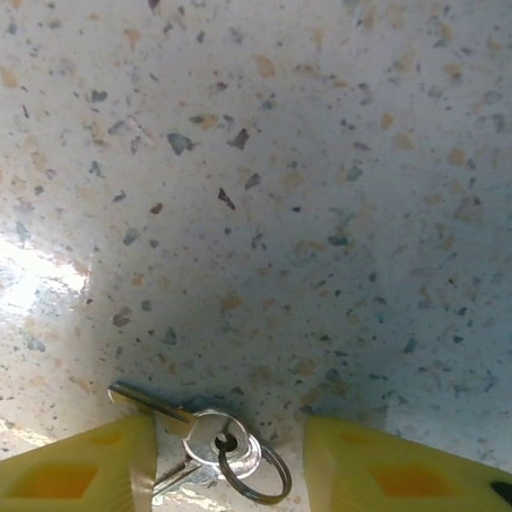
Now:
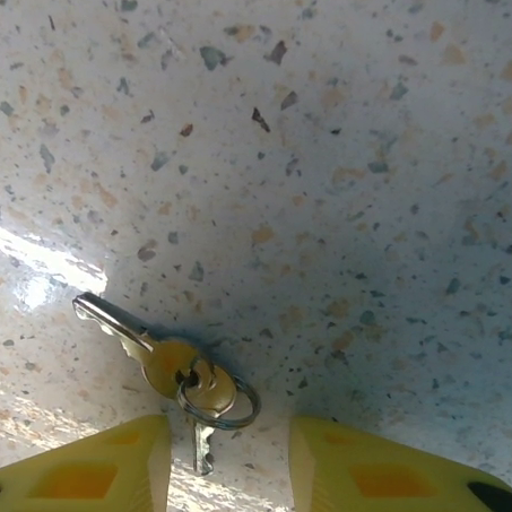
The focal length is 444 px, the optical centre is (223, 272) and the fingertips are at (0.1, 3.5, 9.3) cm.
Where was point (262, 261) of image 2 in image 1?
[232, 326]
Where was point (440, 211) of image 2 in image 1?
[396, 279]
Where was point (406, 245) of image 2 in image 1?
[366, 310]
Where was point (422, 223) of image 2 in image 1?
[380, 289]
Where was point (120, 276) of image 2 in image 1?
[96, 341]
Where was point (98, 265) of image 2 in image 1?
[75, 330]
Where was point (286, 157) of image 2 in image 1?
[251, 232]
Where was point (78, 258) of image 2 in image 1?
[55, 324]
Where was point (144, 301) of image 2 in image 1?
[119, 363]
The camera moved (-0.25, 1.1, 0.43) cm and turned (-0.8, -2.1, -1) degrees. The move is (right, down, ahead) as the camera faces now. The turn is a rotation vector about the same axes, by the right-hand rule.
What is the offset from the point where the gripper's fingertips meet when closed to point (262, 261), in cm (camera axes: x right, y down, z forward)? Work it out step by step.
Match in image 1: (232, 326)
Lens distortion: small
With the camera's turn undone = (232, 326) rotated by (0.8, 2.1, 1) degrees = (247, 320)
Shift in y = 320 - 261 = 59 px
Pixels from centre = 320 - 272 = 48 px
Depth = (focal length · move down - pixels from centre · move ahead) / shift = (444 · 1.1 - 48 · 0.43) / 59 = (488.4 - 20.64) / 59 = 467.76 / 59 = 7.9 cm
Right of the camera = (x - centre x) · depth / focal length = (262 - 223) · 7.9 / 444 = 0.7 cm
Down from the camera = (y - centre y) · depth / focal length = (261 - 272) · 7.9 / 444 = -0.2 cm
Offset = (right, down, depth) - fingertips = (0.7, -0.2, 7.9) - (0.1, 3.5, 9.3) = (0.6, -3.7, -1.4) cm
Between the fingers? no
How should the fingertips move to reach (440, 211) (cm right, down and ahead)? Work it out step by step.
Match in image 1: (396, 279)
Lens distortion: small
With the camera's turn undone = (396, 279) rotated by (0.8, 2.1, 1) degrees = (415, 276)
Shift in y = 276 - 211 = 65 px
Pixels from centre = 276 - 272 = 4 px
Depth = (focal length · move down - pixels from centre · move ahead) / shift = (444 · 1.1 - 4 · 0.43) / 65 = (488.4 - 1.72) / 65 = 486.68 / 65 = 7.5 cm
Right of the camera = (x - centre x) · depth / focal length = (440 - 223) · 7.5 / 444 = 3.7 cm
Down from the camera = (y - centre y) · depth / focal length = (211 - 272) · 7.5 / 444 = -1.0 cm
Offset = (right, down, depth) - fingertips = (3.7, -1.0, 7.5) - (0.1, 3.5, 9.3) = (3.6, -4.5, -1.8) cm
Between the fingers? no
